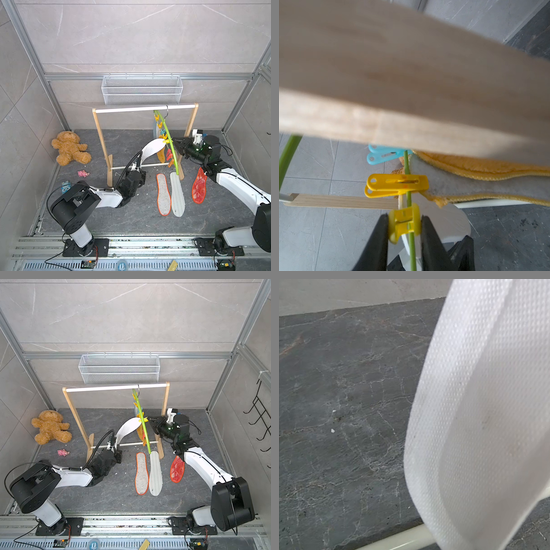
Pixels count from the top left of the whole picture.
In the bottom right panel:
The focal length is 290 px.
* **farther from viewpoint the white woven insole near [521, 370] vs the point at [313, 451]:** point at [313, 451]
* **camera depth of the point at [310, 401] (m):** 0.325
* **3D distance between the point at [338, 506] and the white woven insole near [521, 370] (m):** 0.199
* **est. distance the point at [310, 401] to the point at [314, 305] (m):** 0.191
